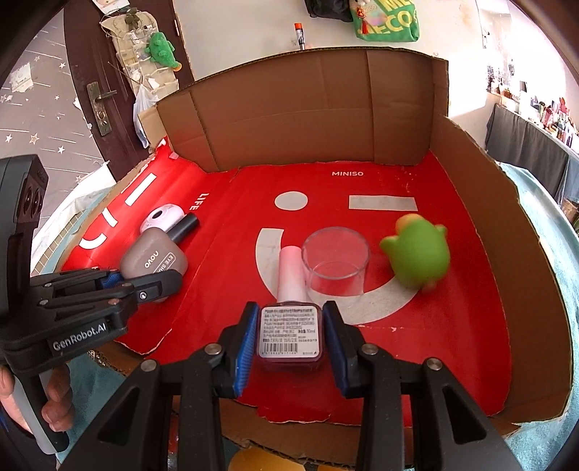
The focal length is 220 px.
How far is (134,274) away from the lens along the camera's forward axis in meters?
0.132

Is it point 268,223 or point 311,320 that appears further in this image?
point 268,223

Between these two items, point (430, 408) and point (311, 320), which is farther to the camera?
point (311, 320)

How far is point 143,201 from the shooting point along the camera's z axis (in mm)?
233

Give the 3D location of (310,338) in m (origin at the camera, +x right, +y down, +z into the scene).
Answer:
(0.010, 0.041, 0.099)

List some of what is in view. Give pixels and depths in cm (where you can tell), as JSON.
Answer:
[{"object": "clear plastic cup", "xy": [336, 263]}, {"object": "flattened cardboard box", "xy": [308, 109], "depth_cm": 20.6}, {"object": "green toy", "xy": [418, 254], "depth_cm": 11.4}, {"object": "nail polish bottle", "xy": [290, 333], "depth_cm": 10.1}]

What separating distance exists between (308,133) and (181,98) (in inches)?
7.02

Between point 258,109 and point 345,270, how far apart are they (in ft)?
0.703

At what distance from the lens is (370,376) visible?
66mm

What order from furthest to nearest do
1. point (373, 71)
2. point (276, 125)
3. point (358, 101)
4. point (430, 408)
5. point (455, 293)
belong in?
point (276, 125), point (358, 101), point (373, 71), point (455, 293), point (430, 408)

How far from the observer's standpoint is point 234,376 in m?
0.068

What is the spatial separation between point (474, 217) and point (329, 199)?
0.438ft

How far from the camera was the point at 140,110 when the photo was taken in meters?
0.665

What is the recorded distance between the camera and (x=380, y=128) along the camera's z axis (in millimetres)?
200

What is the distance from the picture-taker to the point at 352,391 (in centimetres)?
6.4

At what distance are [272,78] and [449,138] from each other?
188 mm

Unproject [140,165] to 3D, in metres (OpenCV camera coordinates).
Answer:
(-0.200, -0.115, 0.230)

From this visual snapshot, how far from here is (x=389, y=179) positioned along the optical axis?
213 millimetres
